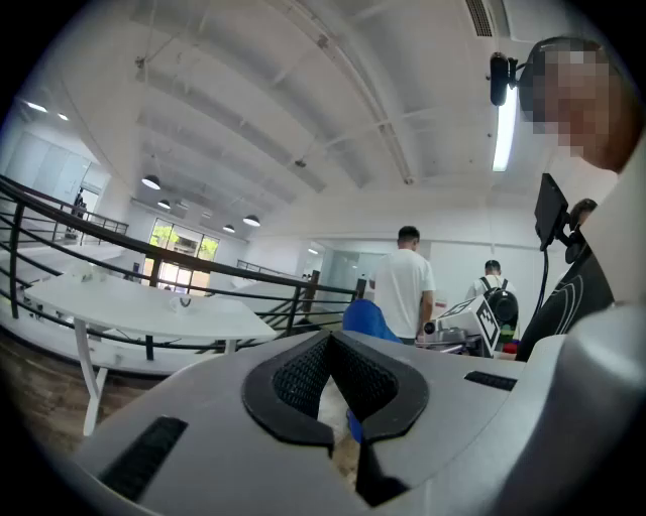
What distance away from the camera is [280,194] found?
5259 mm

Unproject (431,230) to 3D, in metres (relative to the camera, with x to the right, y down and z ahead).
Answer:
(2.033, -0.533, 2.607)

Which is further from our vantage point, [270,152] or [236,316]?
[270,152]

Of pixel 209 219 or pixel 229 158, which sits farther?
pixel 209 219

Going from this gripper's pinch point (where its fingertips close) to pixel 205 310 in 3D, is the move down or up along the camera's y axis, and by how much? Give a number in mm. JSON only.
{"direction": "down", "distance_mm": 290}

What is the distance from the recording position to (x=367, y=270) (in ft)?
18.020

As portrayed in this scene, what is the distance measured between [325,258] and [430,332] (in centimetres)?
621.8

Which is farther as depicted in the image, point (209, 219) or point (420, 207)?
point (209, 219)

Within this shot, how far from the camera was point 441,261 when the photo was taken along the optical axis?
8.287ft

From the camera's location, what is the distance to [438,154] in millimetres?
2123

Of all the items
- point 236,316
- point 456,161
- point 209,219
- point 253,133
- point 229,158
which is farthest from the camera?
point 209,219

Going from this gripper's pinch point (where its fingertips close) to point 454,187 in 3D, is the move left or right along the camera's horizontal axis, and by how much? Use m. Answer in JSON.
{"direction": "right", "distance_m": 2.585}

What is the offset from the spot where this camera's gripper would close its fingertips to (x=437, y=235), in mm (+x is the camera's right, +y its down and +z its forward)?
(2094, -478, 2405)

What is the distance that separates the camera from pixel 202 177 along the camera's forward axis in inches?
172.08

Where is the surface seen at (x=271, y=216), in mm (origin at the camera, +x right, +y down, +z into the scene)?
(-2594, -1943, 6766)

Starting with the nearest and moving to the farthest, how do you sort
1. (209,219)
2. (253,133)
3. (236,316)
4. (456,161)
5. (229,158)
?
(236,316) → (456,161) → (253,133) → (229,158) → (209,219)

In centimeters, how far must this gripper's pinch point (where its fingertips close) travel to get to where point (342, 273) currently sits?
610.3

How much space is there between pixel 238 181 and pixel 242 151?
5.051 feet

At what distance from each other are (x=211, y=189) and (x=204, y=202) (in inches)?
42.07

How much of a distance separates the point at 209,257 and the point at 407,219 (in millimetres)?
8726

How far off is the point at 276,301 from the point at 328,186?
3.793 meters

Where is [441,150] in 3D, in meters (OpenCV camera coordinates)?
(2.057, -1.923, 2.013)

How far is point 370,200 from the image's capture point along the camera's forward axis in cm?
363.9

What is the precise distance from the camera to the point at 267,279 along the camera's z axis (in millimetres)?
1569

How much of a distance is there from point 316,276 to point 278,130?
3807 millimetres

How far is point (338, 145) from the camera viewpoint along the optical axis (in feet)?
9.166

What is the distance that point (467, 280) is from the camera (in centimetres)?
212.5
